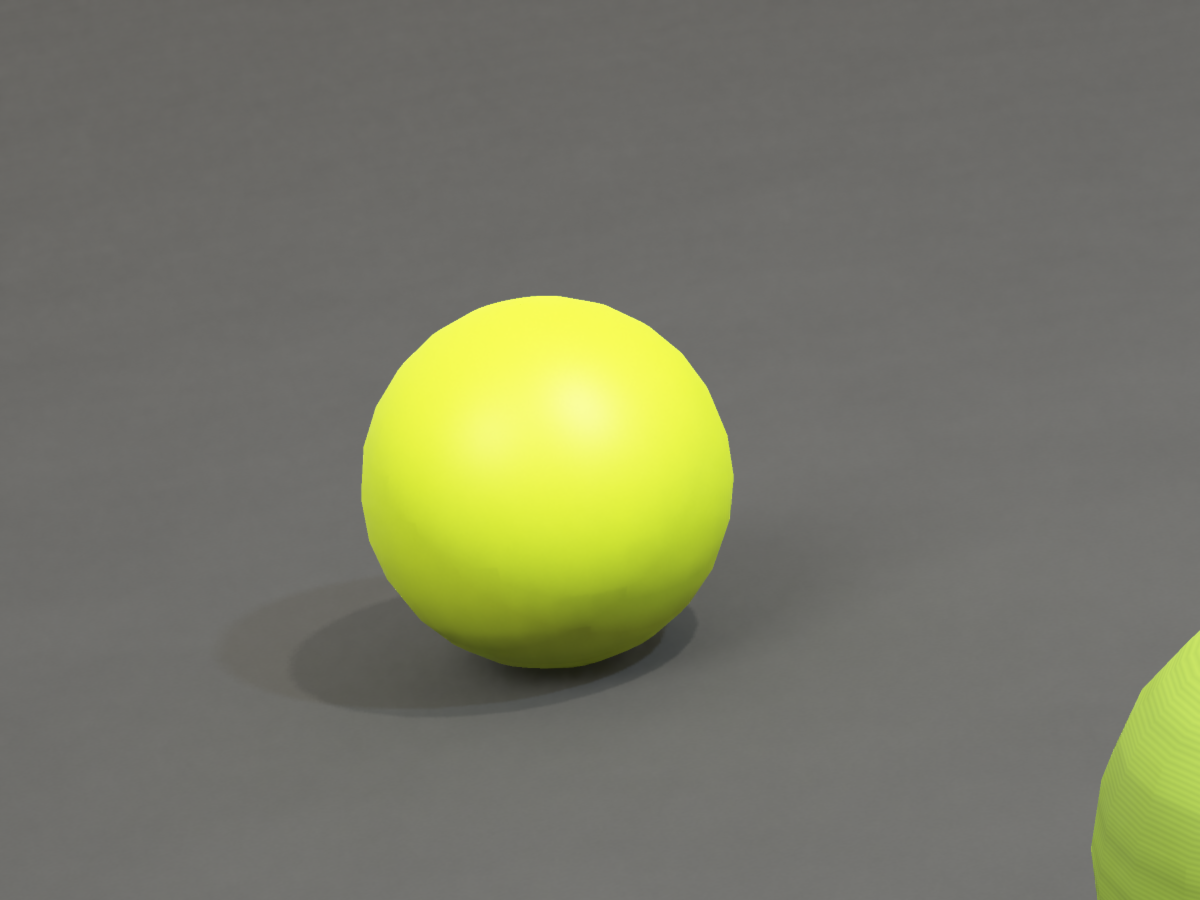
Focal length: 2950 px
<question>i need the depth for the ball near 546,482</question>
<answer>0.496 m</answer>
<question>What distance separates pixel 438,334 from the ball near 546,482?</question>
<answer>0.042 m</answer>
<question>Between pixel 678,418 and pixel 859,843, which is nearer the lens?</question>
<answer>Pixel 859,843</answer>
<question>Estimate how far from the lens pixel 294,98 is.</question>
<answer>1.280 m</answer>
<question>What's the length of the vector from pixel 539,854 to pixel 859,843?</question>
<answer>0.051 m</answer>
